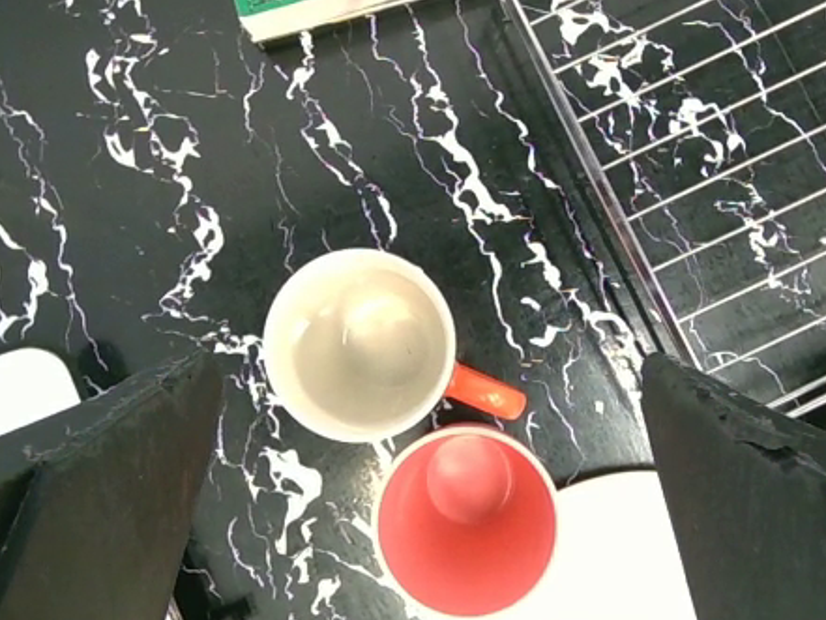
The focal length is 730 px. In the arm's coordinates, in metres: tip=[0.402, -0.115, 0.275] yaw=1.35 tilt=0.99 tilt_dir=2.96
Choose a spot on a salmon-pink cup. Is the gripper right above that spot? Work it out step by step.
Salmon-pink cup: at (465, 506)
Spot straight below the gripper: (457, 363)
Gap right in the picture ~ 0.002 m
Gap up in the picture ~ -0.077 m
Picture right, in the arm's axes = (cos(yaw), sin(yaw)) = (cos(1.35), sin(1.35)) = (0.219, 0.976)
Picture up, in the arm's axes = (-sin(yaw), cos(yaw)) = (-0.976, 0.219)
Move = gap right * picture right + gap up * picture up = 0.002 * (0.219, 0.976) + (-0.077) * (-0.976, 0.219) = (0.076, -0.015) m
Target = tip + move = (0.402, -0.115) + (0.076, -0.015) = (0.478, -0.130) m
Distance to move = sqrt(0.076**2 + (-0.015)**2) = 0.077 m
Lined up (within 0.02 m)? 0.077 >= 0.02, so no
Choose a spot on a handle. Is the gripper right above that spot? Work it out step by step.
Handle: at (472, 388)
Spot straight below the gripper: (457, 363)
Gap right in the picture ~ 0.006 m
Gap up in the picture ~ -0.010 m
Picture right, in the arm's axes = (cos(yaw), sin(yaw)) = (cos(1.35), sin(1.35)) = (0.219, 0.976)
Picture up, in the arm's axes = (-sin(yaw), cos(yaw)) = (-0.976, 0.219)
Move = gap right * picture right + gap up * picture up = 0.006 * (0.219, 0.976) + (-0.010) * (-0.976, 0.219) = (0.011, 0.004) m
Target = tip + move = (0.402, -0.115) + (0.011, 0.004) = (0.413, -0.111) m
Distance to move = sqrt(0.011**2 + 0.004**2) = 0.012 m
Lined up (within 0.02 m)? 0.012 < 0.02, so yes
